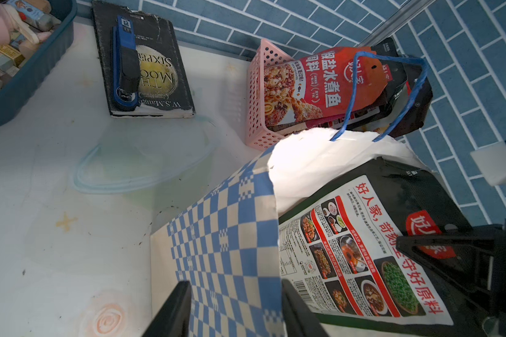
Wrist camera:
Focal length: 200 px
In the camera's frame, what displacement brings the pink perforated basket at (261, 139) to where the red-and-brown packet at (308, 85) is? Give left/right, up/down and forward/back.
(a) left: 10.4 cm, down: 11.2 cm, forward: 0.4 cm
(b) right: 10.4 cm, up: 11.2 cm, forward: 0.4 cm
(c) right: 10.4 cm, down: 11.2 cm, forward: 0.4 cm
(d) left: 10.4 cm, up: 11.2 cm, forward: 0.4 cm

(b)

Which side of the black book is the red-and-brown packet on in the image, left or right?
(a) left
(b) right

(b)

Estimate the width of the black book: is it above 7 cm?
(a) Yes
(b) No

(a)

